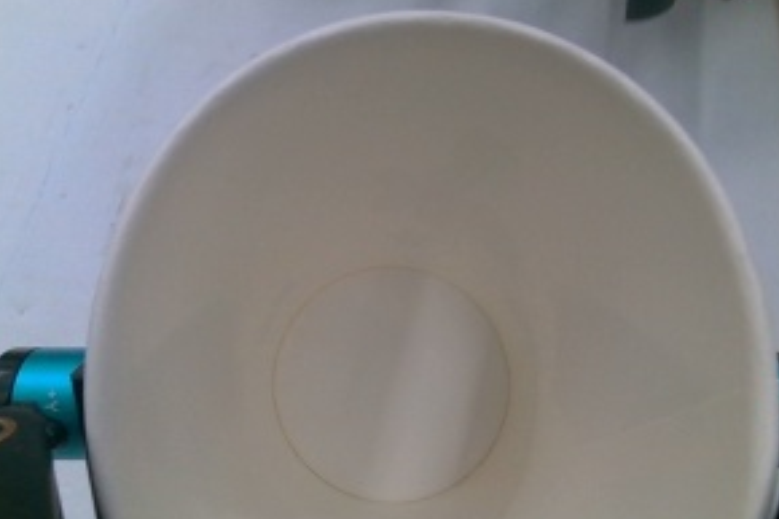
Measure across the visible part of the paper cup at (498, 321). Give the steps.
Actual size ≈ 8.6 cm
Endpoints: (95, 321), (761, 321)
Size in the image = 761 − 95 = 666 px
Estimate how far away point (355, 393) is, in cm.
12.6
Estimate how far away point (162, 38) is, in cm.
27.7
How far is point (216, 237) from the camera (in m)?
0.091
